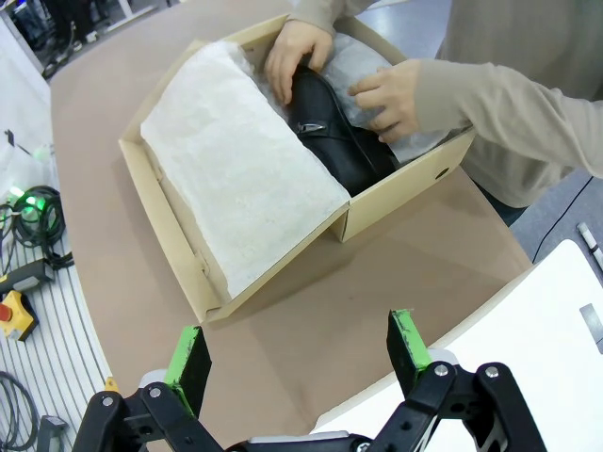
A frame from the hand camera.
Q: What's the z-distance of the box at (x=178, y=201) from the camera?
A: Roughly 48.3cm from the viewpoint.
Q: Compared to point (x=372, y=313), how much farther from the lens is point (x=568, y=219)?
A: 85.4cm, approximately.
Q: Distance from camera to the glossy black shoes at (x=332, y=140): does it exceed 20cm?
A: yep
